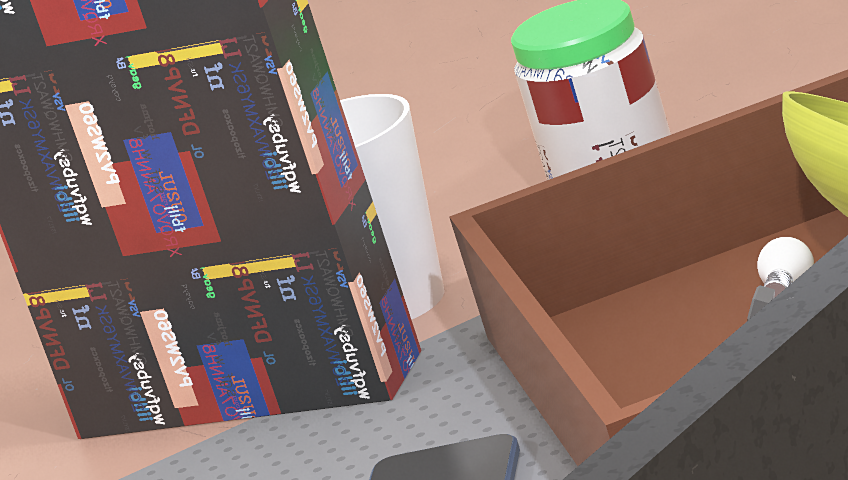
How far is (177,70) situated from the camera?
5.088 ft

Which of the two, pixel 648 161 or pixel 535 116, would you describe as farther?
pixel 535 116

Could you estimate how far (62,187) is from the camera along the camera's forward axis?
160.4 centimetres

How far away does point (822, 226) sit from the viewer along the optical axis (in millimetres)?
1642

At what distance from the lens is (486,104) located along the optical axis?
197.8 centimetres

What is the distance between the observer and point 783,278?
154.9 centimetres

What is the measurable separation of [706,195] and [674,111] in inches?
9.47

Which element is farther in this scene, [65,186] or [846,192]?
[65,186]

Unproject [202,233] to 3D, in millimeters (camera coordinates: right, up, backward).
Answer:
(-117, 3, -1592)

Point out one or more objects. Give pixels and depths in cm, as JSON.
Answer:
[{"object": "bulb", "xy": [783, 262], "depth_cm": 155.8}]

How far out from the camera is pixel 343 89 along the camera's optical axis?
2088 millimetres

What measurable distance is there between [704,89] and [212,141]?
434mm

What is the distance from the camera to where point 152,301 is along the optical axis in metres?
1.621

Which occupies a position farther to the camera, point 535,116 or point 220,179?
point 535,116

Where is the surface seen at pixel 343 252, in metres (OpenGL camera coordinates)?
(-0.042, -0.007, -1.572)

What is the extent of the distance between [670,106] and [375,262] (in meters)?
0.338

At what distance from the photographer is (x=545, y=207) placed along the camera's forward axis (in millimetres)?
1616

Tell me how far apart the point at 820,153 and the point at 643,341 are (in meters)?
0.152
